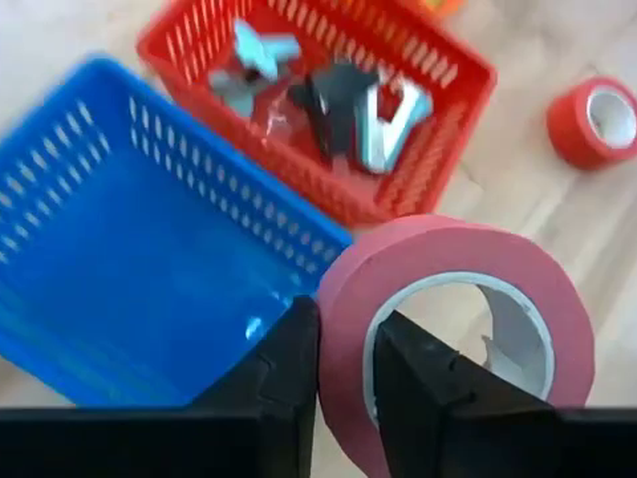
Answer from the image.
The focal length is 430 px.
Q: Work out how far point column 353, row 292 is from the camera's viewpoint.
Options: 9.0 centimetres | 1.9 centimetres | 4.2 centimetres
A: 9.0 centimetres
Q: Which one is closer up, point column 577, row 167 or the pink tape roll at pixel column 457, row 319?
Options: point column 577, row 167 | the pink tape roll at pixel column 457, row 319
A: the pink tape roll at pixel column 457, row 319
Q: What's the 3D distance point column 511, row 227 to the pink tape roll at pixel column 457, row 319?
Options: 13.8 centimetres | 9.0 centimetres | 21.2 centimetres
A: 9.0 centimetres
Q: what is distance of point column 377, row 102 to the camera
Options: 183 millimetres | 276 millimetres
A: 276 millimetres
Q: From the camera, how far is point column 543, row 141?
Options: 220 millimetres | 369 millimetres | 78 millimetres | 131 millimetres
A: 369 millimetres
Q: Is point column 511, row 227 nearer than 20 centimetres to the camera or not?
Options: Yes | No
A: No
